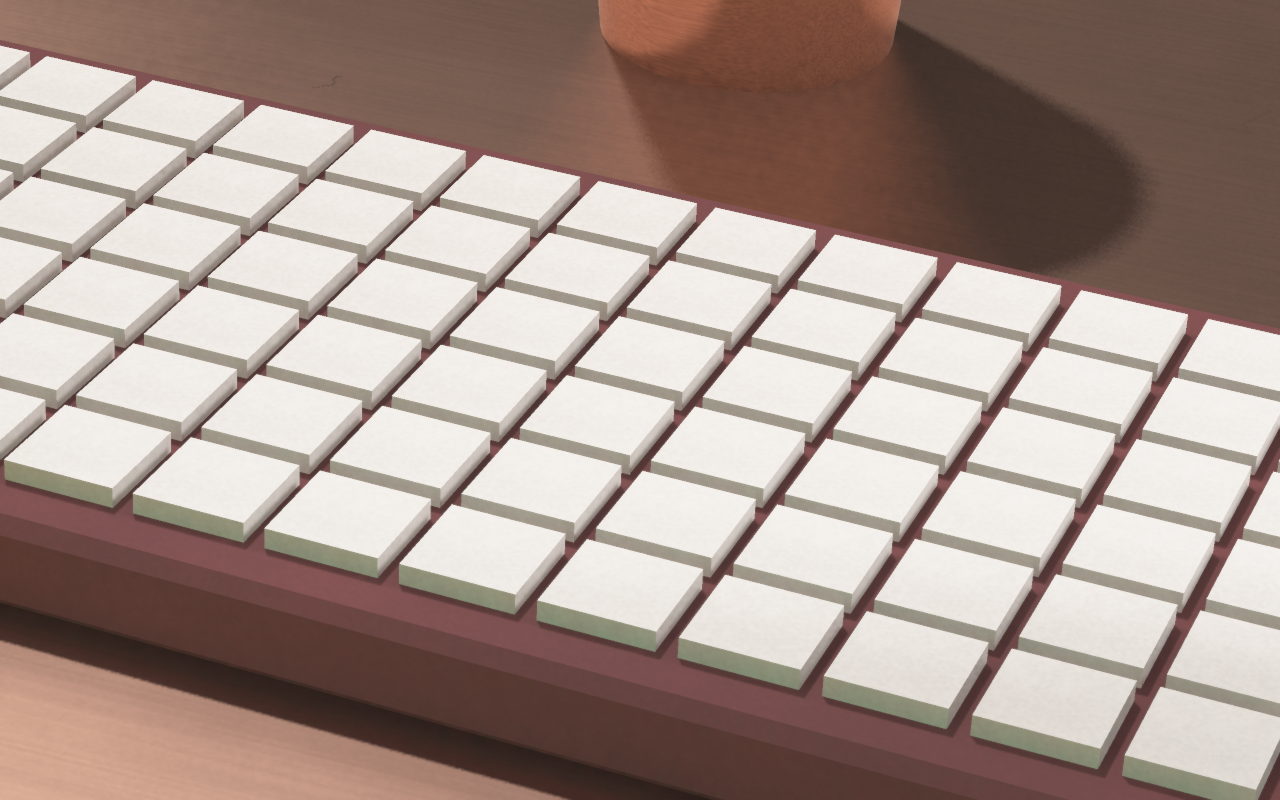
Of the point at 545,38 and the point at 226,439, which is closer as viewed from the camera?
the point at 226,439

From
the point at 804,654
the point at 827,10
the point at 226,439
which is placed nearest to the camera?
the point at 804,654

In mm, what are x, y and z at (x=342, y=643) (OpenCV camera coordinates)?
(-37, 31, 482)

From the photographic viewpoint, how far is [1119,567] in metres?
0.492

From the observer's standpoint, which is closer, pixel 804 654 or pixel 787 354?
pixel 804 654

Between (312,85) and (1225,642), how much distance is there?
22.6 cm

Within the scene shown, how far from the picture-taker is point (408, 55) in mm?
657

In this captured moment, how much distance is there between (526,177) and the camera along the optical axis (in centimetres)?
58.1

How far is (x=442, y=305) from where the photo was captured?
54.4 centimetres

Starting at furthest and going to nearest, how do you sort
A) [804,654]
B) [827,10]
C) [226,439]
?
[827,10], [226,439], [804,654]

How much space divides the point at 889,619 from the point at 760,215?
11.6cm

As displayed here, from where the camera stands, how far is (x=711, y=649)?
0.472 m

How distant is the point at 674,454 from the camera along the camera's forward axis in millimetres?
512

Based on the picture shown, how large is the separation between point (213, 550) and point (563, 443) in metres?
0.052

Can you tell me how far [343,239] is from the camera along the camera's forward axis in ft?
1.838

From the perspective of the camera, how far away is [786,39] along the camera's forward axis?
64.5cm

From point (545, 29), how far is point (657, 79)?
2.7 cm

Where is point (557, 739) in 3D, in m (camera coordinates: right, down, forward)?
(-0.010, 0.042, 0.475)

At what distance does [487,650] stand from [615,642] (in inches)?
0.63

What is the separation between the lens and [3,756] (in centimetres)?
47.4

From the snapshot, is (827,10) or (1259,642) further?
(827,10)

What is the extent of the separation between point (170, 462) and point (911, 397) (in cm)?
10.2

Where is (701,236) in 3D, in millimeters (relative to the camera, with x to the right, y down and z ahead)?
(9, -24, 567)
